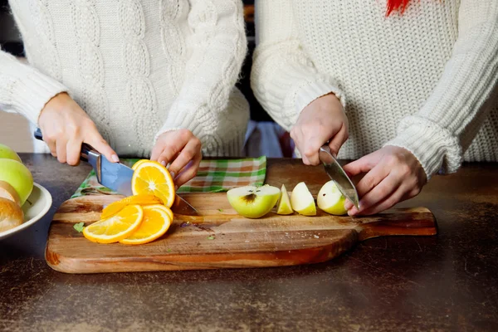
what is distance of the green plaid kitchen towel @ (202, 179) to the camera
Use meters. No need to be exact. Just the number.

1.4

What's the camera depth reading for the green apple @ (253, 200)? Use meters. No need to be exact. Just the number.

1.2

